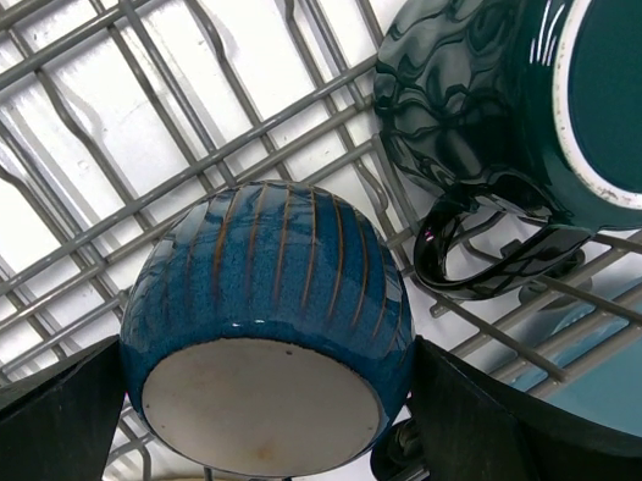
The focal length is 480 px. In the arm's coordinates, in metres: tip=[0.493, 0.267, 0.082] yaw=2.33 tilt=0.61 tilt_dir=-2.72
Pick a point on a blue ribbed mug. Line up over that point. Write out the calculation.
Blue ribbed mug: at (267, 330)
Where the gripper would land: (267, 347)
Offset right in the image ≈ -0.006 m
Offset up in the image ≈ 0.022 m
Image right, in the arm's axes = (cos(yaw), sin(yaw)) = (cos(2.33), sin(2.33)) = (-0.688, 0.725)
Image up, in the arm's axes = (-sin(yaw), cos(yaw)) = (-0.725, -0.688)
Move = offset right × image right + offset up × image up = -0.006 × (-0.688, 0.725) + 0.022 × (-0.725, -0.688) = (-0.012, -0.019) m
Target = tip + move = (0.493, 0.267) + (-0.012, -0.019) = (0.481, 0.248) m
Distance to move = √((-0.012)² + (-0.019)²) = 0.022 m
Lined up before moving (within 0.02 m)? 0.022 ≥ 0.02, so no
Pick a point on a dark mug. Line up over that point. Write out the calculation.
Dark mug: at (520, 106)
Where the gripper would land: (267, 347)
Offset right in the image ≈ 0.055 m
Offset up in the image ≈ 0.069 m
Image right, in the arm's axes = (cos(yaw), sin(yaw)) = (cos(2.33), sin(2.33)) = (-0.688, 0.725)
Image up, in the arm's axes = (-sin(yaw), cos(yaw)) = (-0.725, -0.688)
Move = offset right × image right + offset up × image up = 0.055 × (-0.688, 0.725) + 0.069 × (-0.725, -0.688) = (-0.088, -0.008) m
Target = tip + move = (0.493, 0.267) + (-0.088, -0.008) = (0.405, 0.259) m
Distance to move = √((-0.088)² + (-0.008)²) = 0.088 m
Lined up before moving (within 0.02 m)? 0.088 ≥ 0.02, so no
